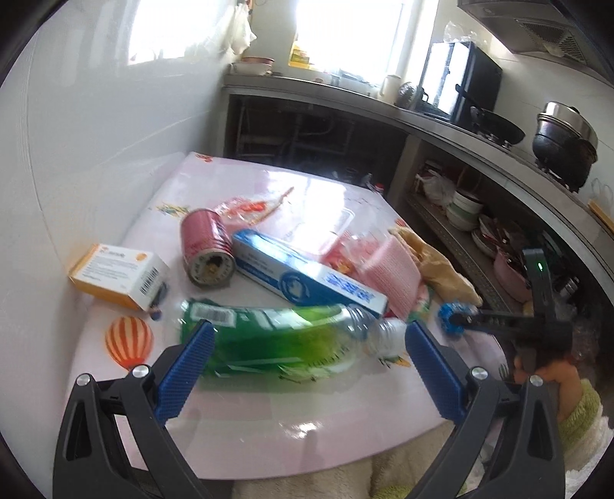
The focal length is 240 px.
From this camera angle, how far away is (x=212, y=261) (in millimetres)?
252

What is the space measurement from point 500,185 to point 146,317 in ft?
3.109

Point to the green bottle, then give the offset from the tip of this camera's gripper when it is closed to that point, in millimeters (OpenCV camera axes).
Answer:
[276, 337], offset (-23, 26, 41)

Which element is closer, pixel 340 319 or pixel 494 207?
pixel 340 319

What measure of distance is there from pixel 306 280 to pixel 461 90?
99.2 cm

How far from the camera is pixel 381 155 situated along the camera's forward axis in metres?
1.477

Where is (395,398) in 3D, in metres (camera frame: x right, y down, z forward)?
(0.094, 0.149, 0.206)

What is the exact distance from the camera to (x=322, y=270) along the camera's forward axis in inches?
10.77

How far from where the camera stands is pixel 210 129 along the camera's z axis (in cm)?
91.2

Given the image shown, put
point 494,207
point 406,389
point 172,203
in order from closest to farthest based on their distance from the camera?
point 406,389 → point 172,203 → point 494,207

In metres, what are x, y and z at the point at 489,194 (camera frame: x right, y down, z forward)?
(1.074, -0.375, 1.047)

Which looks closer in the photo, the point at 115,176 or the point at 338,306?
the point at 338,306

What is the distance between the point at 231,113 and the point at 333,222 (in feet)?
3.695

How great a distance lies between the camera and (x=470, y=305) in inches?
11.66

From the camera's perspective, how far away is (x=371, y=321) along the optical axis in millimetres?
210

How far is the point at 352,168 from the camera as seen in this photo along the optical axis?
4.931 ft

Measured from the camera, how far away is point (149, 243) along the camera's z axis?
305 millimetres

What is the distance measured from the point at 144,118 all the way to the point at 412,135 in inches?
46.81

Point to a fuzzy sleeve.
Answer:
[579,422]
